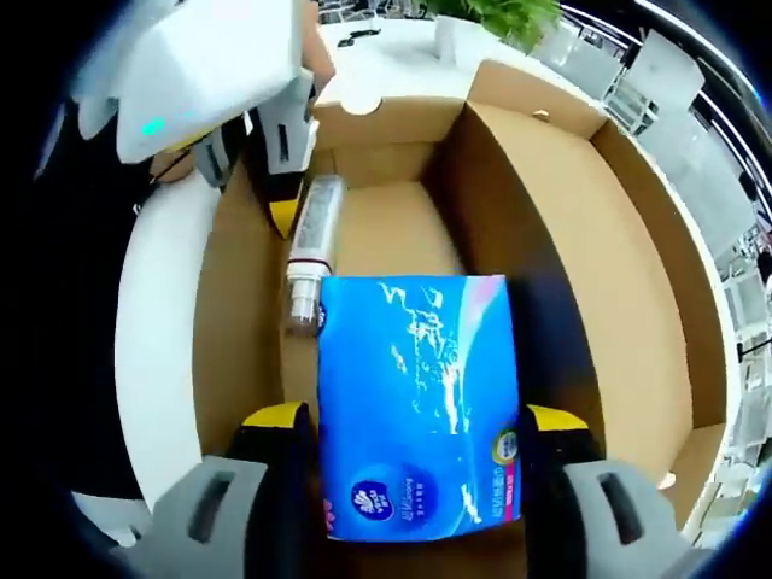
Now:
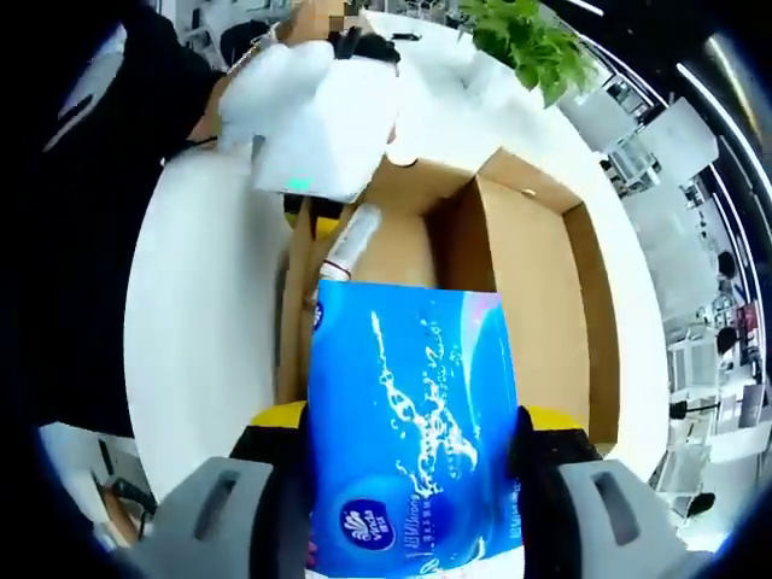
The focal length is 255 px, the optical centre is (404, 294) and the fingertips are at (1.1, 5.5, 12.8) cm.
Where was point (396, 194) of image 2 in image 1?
[370, 156]
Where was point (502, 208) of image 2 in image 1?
[514, 130]
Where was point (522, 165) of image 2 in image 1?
[521, 77]
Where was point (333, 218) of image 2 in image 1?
[289, 201]
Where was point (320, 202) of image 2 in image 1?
[264, 183]
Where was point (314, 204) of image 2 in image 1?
[258, 189]
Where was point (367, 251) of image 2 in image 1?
[340, 230]
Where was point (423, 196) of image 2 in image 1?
[409, 149]
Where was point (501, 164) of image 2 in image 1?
[493, 81]
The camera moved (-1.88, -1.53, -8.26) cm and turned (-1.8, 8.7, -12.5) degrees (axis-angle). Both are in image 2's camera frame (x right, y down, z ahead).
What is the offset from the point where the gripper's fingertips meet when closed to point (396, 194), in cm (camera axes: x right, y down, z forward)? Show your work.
Same point in image 1: (370, 156)
Lens distortion: too large to triangulate
Depth ≈ 25.7 cm
Right of the camera ≈ -0.8 cm
Down from the camera ≈ -10.6 cm
Offset = (right, down, depth) − fingertips = (-0.8, -10.6, 25.7) − (1.1, 5.5, 12.8) = (-1.9, -16.1, 12.9) cm
Between the fingers? no
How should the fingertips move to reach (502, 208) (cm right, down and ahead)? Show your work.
Same point in image 1: (514, 130)
Lens distortion: too large to triangulate
Depth ≈ 22.9 cm
Right of the camera ≈ 9.7 cm
Down from the camera ≈ -8.5 cm
Offset = (right, down, depth) − fingertips = (9.7, -8.5, 22.9) − (1.1, 5.5, 12.8) = (8.6, -14.0, 10.1) cm
Between the fingers? no
